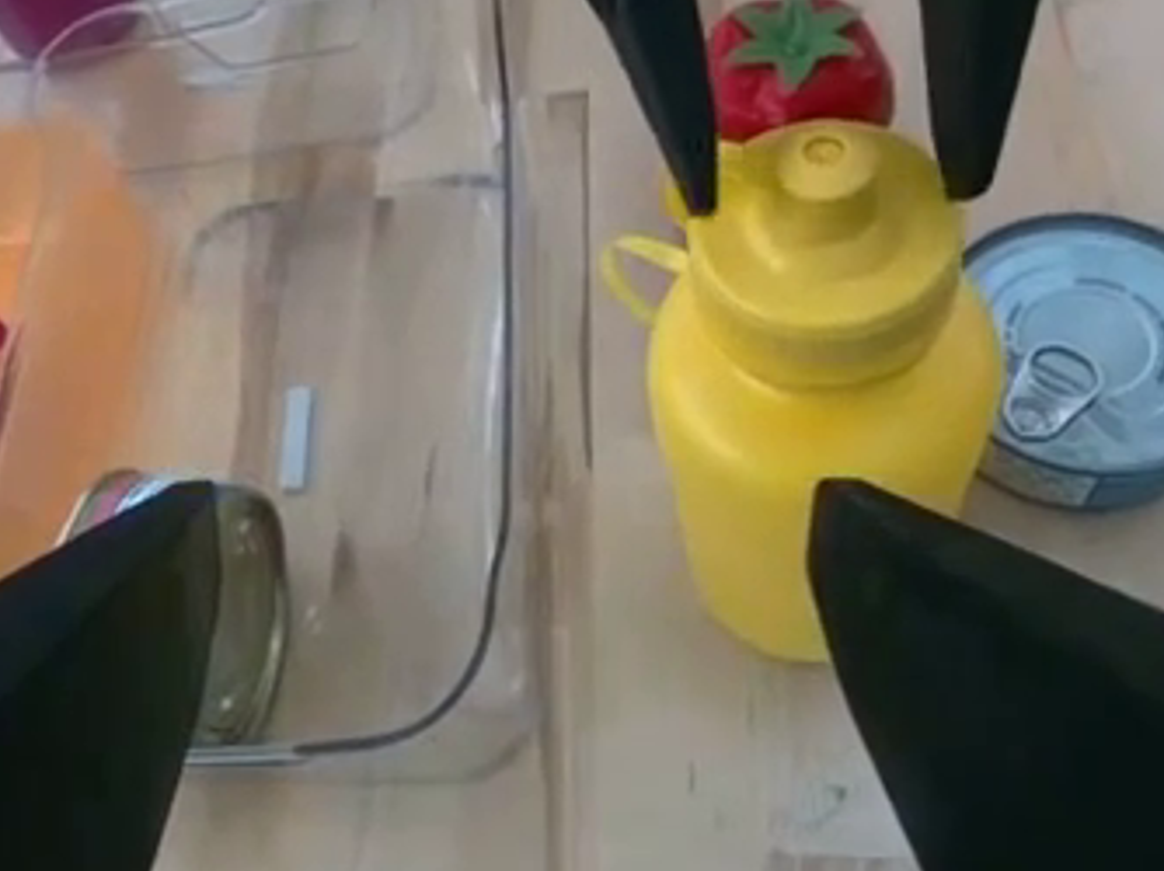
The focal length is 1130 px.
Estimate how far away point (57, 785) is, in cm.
7.0
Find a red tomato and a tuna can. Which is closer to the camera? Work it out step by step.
Red tomato: pixel (799, 67), depth ≈ 36.3 cm
Tuna can: pixel (1116, 308), depth ≈ 32.7 cm
Compare the depths: 32.7 < 36.3
Closer: tuna can
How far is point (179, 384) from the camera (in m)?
0.442
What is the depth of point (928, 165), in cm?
19.9
